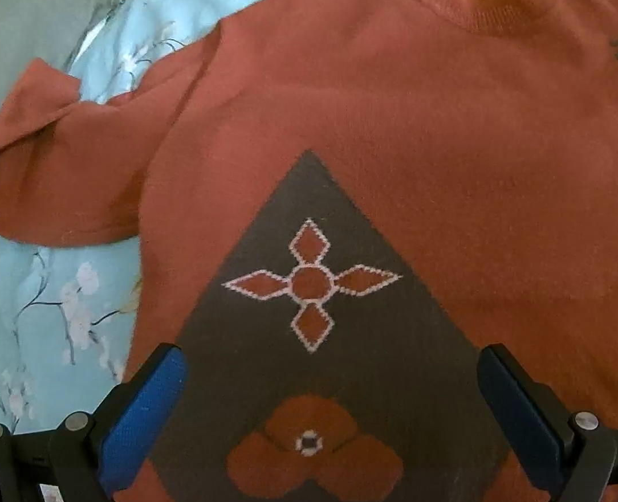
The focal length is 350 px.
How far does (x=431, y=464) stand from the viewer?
0.367 feet

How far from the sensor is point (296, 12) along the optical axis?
237 mm

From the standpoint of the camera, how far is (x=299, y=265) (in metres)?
0.16

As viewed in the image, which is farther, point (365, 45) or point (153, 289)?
point (365, 45)

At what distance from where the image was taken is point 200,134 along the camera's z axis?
0.19 metres

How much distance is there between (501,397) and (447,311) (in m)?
0.06

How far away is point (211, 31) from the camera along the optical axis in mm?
266

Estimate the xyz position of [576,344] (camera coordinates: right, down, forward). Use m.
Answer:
(0.114, 0.041, 0.115)

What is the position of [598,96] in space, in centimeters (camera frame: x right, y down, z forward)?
(19.6, -10.6, 16.3)

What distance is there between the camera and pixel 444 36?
0.665 feet

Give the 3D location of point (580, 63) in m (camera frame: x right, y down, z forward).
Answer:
(0.199, -0.140, 0.176)

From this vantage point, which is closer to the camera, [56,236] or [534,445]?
[534,445]

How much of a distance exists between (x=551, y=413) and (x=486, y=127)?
0.16 meters

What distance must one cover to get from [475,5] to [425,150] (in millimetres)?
163

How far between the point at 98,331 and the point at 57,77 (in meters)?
0.30

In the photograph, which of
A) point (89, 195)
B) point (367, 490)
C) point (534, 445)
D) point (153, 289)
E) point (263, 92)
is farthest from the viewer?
point (89, 195)

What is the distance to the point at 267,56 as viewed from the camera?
0.22 meters

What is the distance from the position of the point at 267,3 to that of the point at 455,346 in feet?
0.97

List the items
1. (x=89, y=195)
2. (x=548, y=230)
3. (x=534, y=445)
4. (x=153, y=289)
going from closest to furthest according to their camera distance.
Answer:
1. (x=534, y=445)
2. (x=548, y=230)
3. (x=153, y=289)
4. (x=89, y=195)

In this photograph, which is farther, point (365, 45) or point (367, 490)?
point (365, 45)

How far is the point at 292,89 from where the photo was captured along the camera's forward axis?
20.0 centimetres

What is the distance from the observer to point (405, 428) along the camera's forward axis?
0.398 feet

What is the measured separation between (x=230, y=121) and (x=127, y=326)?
131mm
